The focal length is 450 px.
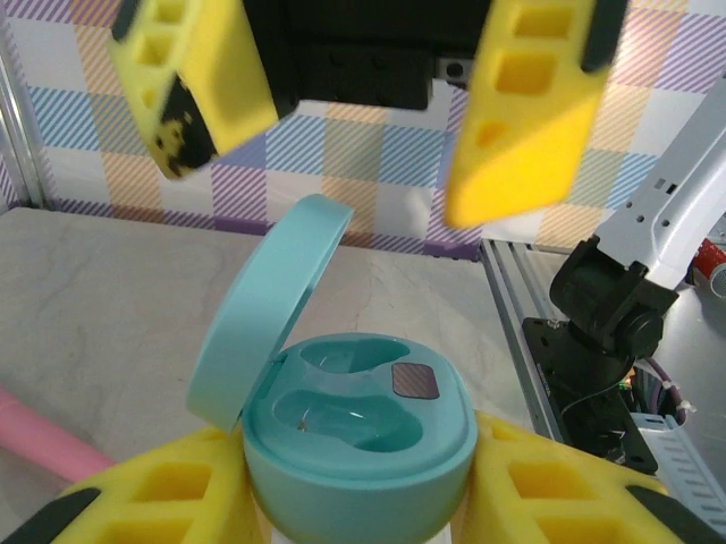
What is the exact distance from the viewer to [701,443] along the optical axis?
409 millimetres

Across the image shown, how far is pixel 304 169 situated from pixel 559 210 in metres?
0.402

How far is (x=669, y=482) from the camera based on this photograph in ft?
1.208

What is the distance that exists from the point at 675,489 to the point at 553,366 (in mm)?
135

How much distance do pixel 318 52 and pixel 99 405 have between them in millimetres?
361

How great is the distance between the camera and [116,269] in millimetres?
556

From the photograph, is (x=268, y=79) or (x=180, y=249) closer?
(x=268, y=79)

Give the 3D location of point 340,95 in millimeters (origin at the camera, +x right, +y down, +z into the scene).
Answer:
(-6, -68, 169)

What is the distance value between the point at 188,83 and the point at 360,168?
58.1cm

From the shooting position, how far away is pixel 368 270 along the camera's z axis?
61.0cm

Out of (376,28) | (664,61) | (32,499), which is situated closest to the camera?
(376,28)

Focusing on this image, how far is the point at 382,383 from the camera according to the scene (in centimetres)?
8.7

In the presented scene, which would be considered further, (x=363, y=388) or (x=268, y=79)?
(x=268, y=79)

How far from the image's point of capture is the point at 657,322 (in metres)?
0.352

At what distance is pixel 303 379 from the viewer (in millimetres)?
87

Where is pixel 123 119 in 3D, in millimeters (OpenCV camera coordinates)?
(-352, -232, 666)

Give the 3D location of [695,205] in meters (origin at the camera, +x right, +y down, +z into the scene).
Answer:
(0.249, -0.050, 0.324)

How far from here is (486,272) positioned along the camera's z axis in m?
0.653

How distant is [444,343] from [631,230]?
0.217 m

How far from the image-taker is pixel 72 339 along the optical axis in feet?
1.453

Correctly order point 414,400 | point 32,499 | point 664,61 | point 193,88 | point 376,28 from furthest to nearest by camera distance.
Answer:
point 664,61 → point 32,499 → point 376,28 → point 193,88 → point 414,400

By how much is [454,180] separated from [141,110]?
3.08 inches

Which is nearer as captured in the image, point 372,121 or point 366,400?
point 366,400
